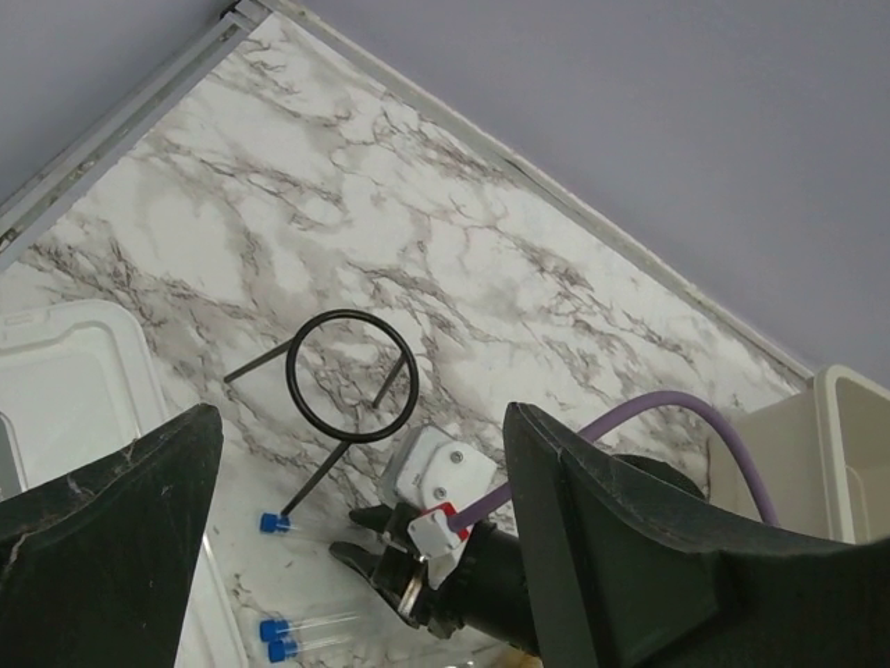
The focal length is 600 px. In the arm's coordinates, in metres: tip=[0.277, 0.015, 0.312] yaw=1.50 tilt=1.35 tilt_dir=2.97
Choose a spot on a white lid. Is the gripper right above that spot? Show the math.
White lid: at (47, 365)
Where the gripper would land: (201, 553)
Offset right in the image: about -0.115 m
Offset up in the image: about 0.110 m
Image right, in the arm's axes = (cos(yaw), sin(yaw)) = (cos(1.50), sin(1.50)) = (0.071, 0.997)
Image up, in the arm's axes = (-sin(yaw), cos(yaw)) = (-0.997, 0.071)
Move = offset right * image right + offset up * image up = -0.115 * (0.071, 0.997) + 0.110 * (-0.997, 0.071) = (-0.118, -0.107) m
Goal = tip + move = (0.277, 0.015) + (-0.118, -0.107) = (0.159, -0.092) m
Distance to move = sqrt((-0.118)^2 + (-0.107)^2) = 0.159 m
Lined up (within 0.02 m)? 0.159 >= 0.02, so no
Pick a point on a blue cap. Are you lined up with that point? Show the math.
Blue cap: at (273, 626)
Where the gripper would land: (201, 553)
Offset right in the image: about 0.049 m
Offset up in the image: about -0.045 m
Image right, in the arm's axes = (cos(yaw), sin(yaw)) = (cos(1.50), sin(1.50)) = (0.071, 0.997)
Image up, in the arm's axes = (-sin(yaw), cos(yaw)) = (-0.997, 0.071)
Move = offset right * image right + offset up * image up = 0.049 * (0.071, 0.997) + (-0.045) * (-0.997, 0.071) = (0.048, 0.046) m
Goal = tip + move = (0.277, 0.015) + (0.048, 0.046) = (0.325, 0.061) m
Distance to move = sqrt(0.048^2 + 0.046^2) = 0.066 m
Lined up (within 0.02 m)? 0.066 >= 0.02, so no
